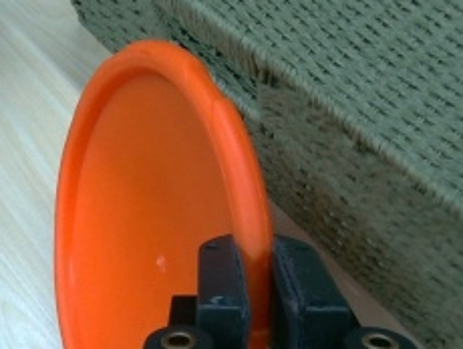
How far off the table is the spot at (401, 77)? About 0.0 cm
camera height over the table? About 26.9 cm
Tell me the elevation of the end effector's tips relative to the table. About 16.1 cm
